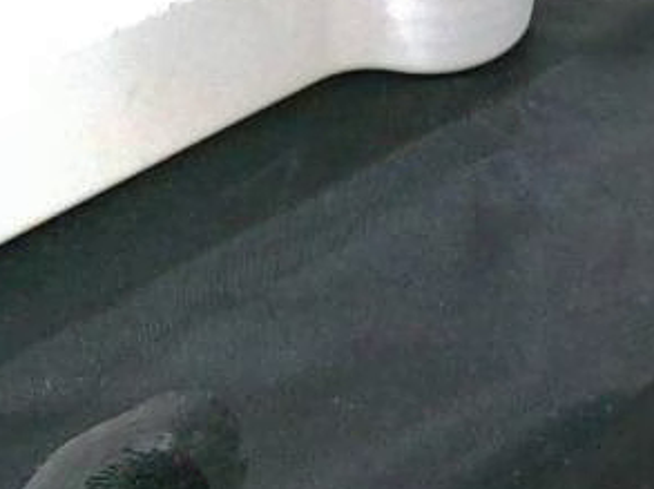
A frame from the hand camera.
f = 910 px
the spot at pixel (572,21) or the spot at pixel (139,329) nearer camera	The spot at pixel (139,329)
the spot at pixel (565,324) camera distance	22.0 centimeters
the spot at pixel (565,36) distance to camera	28.6 centimeters
